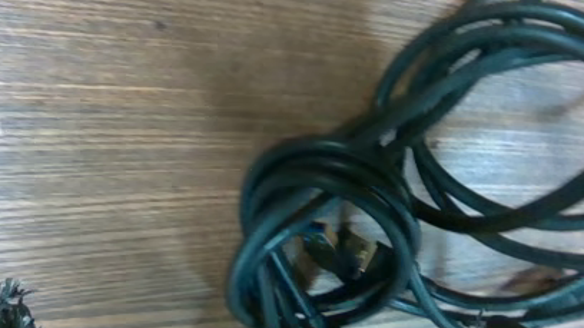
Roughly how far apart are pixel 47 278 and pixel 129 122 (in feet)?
0.182

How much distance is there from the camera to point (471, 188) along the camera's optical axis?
0.212 metres

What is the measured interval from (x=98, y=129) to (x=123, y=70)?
0.020 metres

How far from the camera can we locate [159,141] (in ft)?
0.483

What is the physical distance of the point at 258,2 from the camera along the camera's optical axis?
153mm

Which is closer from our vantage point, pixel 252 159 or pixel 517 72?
pixel 252 159

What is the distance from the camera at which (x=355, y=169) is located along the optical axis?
5.75 inches

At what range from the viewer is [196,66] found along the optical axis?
14.8cm

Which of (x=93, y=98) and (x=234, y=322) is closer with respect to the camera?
(x=93, y=98)

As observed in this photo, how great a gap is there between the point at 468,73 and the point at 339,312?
9.7 cm

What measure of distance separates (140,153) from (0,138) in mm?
40

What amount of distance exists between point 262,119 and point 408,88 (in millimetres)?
58

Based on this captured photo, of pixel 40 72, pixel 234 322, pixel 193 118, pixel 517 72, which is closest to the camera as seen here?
pixel 40 72

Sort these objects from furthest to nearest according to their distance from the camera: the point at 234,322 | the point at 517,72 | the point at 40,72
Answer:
the point at 517,72
the point at 234,322
the point at 40,72

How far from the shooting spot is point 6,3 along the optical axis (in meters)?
0.122

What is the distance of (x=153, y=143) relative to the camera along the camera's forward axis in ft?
0.481

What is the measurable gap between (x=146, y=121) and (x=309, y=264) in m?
0.083

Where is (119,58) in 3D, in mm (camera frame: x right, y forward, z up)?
(-52, 137, 32)

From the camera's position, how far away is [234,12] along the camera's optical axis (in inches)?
5.89

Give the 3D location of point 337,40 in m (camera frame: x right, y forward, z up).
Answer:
(0.016, 0.168, 0.044)

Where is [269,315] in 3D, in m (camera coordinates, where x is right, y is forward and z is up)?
(-0.007, 0.149, -0.049)

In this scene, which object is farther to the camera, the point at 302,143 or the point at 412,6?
the point at 412,6

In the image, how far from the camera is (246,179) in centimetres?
16.2
